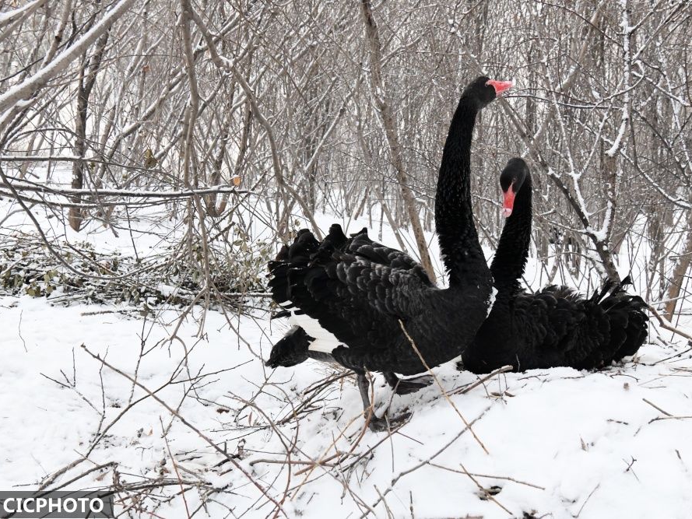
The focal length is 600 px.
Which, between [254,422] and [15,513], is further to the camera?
[254,422]

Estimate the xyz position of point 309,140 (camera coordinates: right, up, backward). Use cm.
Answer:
(-53, 172, -863)

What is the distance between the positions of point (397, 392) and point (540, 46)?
150 inches

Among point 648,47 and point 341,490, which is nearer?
point 341,490

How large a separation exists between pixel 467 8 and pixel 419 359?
483 cm

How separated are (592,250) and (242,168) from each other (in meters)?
2.86

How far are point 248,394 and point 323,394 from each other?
2.85ft

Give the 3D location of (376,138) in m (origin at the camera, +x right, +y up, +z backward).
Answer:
(0.38, 1.51, -7.41)

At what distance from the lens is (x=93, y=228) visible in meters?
8.77

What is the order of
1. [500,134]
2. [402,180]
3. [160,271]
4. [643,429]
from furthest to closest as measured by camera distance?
[500,134] > [160,271] > [402,180] > [643,429]

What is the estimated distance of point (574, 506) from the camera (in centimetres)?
226

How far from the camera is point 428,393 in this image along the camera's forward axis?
338 centimetres

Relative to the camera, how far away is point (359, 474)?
2808mm

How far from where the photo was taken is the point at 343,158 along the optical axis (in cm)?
997

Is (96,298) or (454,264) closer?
(454,264)

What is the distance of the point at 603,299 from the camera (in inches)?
159

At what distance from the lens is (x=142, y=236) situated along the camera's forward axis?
8644 mm

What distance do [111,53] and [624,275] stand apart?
7846 millimetres

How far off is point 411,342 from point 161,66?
6.49 metres

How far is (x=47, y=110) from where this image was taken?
22.6ft

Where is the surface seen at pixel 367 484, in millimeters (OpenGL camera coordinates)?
(95, -1013, -2690)

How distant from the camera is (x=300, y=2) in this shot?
6.41 m

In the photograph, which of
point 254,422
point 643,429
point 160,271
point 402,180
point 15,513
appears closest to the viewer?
point 643,429
